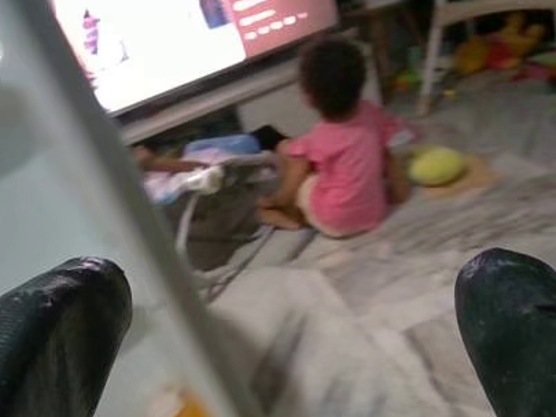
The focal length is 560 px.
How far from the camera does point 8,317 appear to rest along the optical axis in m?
0.072

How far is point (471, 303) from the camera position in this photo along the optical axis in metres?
0.095

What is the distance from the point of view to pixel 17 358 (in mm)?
61

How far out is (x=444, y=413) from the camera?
102.7cm

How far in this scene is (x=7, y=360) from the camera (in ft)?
0.200

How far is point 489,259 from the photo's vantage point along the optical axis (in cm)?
9.9

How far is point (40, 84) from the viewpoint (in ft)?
1.284

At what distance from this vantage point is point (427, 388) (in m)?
1.087

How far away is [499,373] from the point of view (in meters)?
0.086
